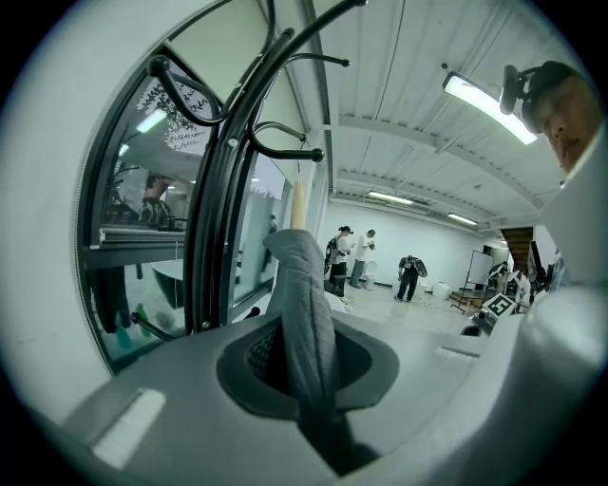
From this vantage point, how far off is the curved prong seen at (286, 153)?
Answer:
0.18 m
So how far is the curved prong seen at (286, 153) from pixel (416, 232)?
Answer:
4.83 m
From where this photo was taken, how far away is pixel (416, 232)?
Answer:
3.63 m
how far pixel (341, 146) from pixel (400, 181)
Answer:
1.64 m
